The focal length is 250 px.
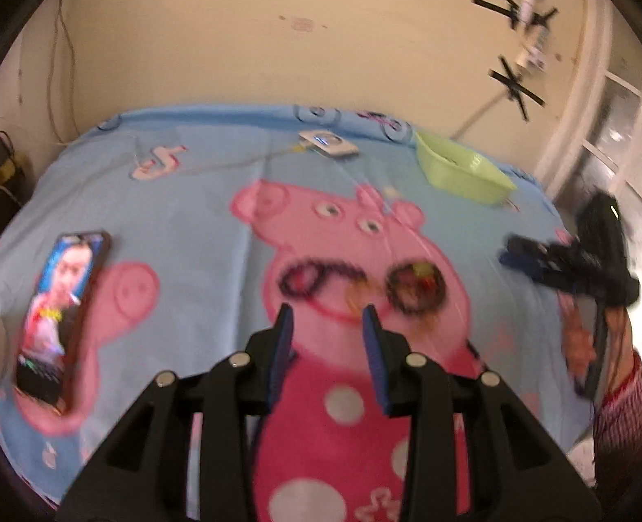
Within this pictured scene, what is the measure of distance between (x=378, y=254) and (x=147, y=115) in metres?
0.498

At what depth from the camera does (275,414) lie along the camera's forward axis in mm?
122

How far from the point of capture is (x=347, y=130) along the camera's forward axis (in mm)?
418

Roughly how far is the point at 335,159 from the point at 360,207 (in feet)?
0.380

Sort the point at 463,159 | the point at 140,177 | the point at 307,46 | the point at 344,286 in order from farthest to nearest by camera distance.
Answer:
the point at 463,159
the point at 307,46
the point at 140,177
the point at 344,286

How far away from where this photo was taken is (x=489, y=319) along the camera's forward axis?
190 mm

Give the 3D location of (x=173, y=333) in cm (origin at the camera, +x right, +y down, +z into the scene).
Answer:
(-9.6, 4.7, 14.0)

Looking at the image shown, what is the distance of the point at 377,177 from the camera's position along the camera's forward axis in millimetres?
327

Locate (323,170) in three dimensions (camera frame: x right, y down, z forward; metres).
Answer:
(0.002, -0.117, 0.314)

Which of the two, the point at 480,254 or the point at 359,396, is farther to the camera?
the point at 480,254

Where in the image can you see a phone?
(61, 314)

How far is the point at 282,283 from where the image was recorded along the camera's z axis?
0.601 feet

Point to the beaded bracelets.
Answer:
(415, 288)

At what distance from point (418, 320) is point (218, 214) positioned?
0.651 feet

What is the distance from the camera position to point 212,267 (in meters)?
0.182

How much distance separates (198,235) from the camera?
20.1cm

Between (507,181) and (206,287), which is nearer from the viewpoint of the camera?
(206,287)

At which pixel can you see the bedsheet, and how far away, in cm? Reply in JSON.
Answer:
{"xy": [192, 208], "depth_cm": 22.4}

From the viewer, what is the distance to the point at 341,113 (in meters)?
0.403

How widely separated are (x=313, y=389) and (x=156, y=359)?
10.0 centimetres
